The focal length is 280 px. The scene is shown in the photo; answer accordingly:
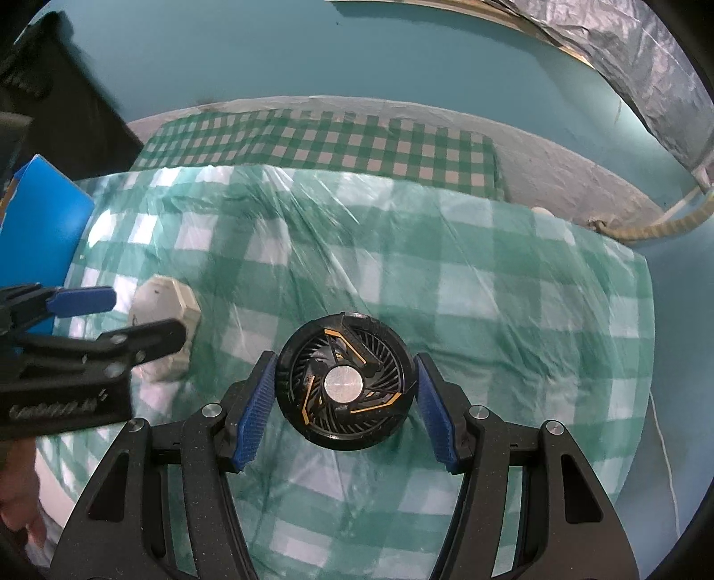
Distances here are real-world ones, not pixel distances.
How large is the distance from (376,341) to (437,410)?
37 millimetres

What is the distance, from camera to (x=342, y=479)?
122 millimetres

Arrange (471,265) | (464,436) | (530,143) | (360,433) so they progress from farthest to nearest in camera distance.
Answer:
1. (530,143)
2. (471,265)
3. (360,433)
4. (464,436)

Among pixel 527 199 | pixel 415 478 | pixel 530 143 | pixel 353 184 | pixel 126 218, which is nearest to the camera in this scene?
pixel 415 478

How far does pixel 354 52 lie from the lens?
446mm

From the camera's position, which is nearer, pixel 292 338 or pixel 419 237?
pixel 292 338

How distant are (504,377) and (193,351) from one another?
0.605 ft

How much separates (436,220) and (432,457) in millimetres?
137

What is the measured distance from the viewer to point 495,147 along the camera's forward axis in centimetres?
57.7

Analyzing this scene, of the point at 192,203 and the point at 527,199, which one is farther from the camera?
the point at 527,199

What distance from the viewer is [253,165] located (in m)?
0.187

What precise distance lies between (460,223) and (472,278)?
36 millimetres

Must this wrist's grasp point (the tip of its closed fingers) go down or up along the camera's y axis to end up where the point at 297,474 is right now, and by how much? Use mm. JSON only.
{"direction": "down", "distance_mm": 65}

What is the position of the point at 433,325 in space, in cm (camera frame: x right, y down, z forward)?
(4.7, 2.0, 14.1)

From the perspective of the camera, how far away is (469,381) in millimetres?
130

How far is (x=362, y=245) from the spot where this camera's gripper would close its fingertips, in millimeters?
69

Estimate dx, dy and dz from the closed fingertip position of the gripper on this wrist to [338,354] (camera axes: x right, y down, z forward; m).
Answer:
(-0.004, -0.012, -0.027)

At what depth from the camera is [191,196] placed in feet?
0.606

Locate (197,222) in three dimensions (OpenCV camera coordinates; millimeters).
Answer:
(-109, -49, 178)

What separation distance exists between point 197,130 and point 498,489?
101.3cm

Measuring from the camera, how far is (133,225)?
0.189 metres

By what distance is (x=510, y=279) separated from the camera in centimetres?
14.2

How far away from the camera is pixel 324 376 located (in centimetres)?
10.0

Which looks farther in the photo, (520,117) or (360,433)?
(520,117)

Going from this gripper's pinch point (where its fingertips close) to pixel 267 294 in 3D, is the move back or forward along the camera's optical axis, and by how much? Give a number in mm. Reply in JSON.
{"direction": "forward", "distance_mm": 27}

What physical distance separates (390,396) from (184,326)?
0.359ft

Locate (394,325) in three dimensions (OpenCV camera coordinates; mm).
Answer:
(26, 19, 144)
